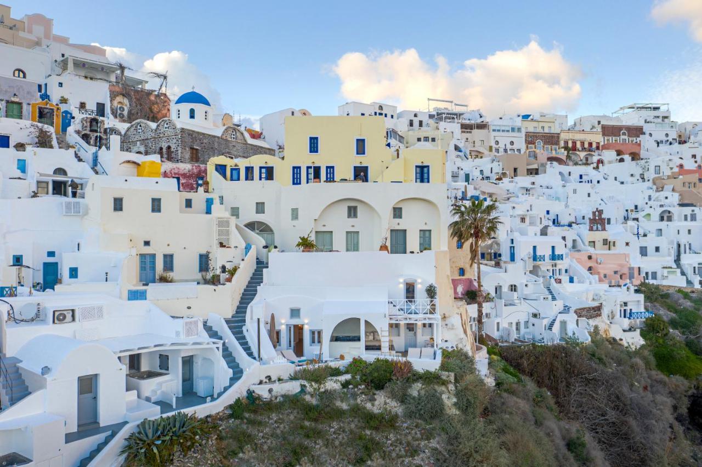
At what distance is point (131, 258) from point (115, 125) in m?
18.1

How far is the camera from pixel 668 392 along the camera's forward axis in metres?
31.8

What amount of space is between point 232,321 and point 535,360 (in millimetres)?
16274

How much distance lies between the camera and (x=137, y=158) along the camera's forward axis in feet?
97.2

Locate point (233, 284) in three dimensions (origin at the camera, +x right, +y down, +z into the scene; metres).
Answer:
(-4.80, 2.08, 21.50)

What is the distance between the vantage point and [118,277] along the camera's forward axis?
2005 cm

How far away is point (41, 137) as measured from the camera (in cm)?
2903

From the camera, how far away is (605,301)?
37.9 meters

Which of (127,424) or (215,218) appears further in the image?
(215,218)

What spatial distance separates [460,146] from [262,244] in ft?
156

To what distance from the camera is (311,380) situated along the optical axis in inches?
711

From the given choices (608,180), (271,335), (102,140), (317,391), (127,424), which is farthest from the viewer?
(608,180)

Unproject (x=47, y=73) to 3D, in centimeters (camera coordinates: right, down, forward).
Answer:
(-2445, -1292, 4228)

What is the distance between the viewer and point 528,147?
252 ft

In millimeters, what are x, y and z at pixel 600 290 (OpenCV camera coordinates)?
(18278, 4193, 38406)

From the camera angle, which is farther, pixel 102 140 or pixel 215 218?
pixel 102 140

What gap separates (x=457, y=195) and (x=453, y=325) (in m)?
24.9

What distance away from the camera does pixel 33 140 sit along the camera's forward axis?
29.5 meters

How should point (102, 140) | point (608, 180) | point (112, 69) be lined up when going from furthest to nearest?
point (608, 180) > point (112, 69) > point (102, 140)

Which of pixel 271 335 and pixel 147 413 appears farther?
pixel 271 335

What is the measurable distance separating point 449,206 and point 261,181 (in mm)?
15870

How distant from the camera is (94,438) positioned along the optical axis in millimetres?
13805

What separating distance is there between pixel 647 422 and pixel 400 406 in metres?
16.0
